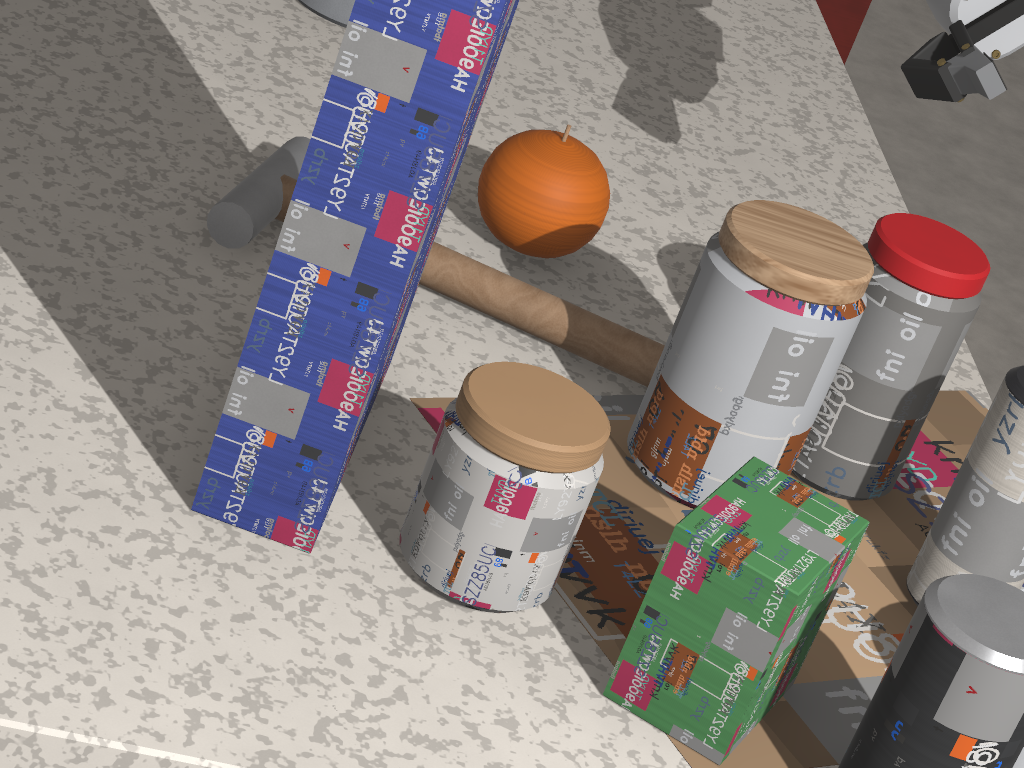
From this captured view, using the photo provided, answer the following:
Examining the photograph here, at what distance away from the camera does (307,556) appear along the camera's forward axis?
1227 mm

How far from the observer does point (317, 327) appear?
117.4 centimetres

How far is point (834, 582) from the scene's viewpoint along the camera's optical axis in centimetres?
121.7

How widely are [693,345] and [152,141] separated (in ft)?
1.199

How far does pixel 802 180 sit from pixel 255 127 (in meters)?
0.395

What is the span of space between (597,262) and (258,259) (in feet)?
0.744

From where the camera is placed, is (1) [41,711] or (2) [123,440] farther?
(2) [123,440]

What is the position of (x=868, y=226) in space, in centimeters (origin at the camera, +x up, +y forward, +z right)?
(10.2, 175.1, 23.1)

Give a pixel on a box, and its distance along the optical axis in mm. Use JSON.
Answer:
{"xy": [734, 608], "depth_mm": 1162}

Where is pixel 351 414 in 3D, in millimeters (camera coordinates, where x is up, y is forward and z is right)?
(-13, 1192, -71)

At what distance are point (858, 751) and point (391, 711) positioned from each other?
0.202 m

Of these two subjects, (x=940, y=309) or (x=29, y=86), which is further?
(x=29, y=86)

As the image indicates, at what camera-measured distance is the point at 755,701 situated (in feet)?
3.900

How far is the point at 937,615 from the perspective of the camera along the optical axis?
3.683 ft

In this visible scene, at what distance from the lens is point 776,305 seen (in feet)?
4.295

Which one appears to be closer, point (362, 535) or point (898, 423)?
point (362, 535)

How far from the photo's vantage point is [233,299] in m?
1.403

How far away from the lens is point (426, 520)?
122.4 cm
